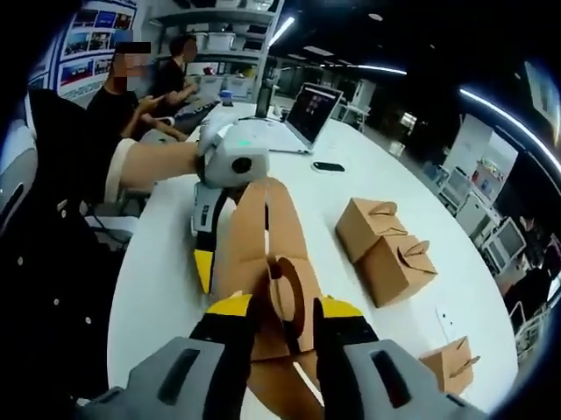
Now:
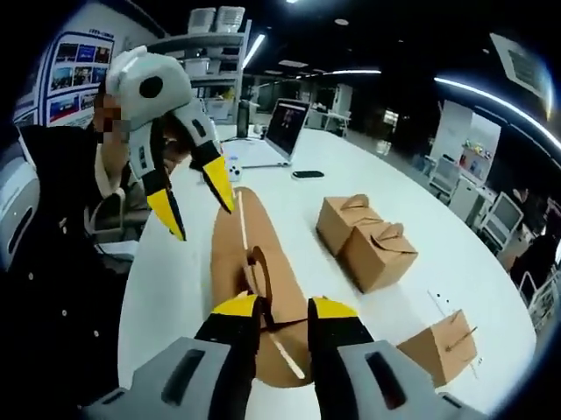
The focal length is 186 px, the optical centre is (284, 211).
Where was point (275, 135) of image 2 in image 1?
[297, 120]
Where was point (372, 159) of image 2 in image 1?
[391, 161]
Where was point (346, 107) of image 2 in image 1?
[366, 102]
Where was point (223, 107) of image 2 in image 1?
[244, 85]
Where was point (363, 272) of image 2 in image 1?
[381, 286]
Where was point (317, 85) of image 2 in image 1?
[340, 76]
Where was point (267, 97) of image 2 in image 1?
[287, 81]
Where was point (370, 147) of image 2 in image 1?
[385, 146]
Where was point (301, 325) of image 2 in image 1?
hidden
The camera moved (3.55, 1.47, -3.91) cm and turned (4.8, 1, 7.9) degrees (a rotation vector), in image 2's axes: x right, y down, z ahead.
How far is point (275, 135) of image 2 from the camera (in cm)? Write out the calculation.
Same point in image 1: (297, 120)
Lens distortion: too large to triangulate
Depth ≈ 82.0 cm
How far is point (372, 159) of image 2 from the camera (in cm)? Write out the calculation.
Same point in image 1: (391, 161)
Lens distortion: too large to triangulate
Depth ≈ 104.4 cm
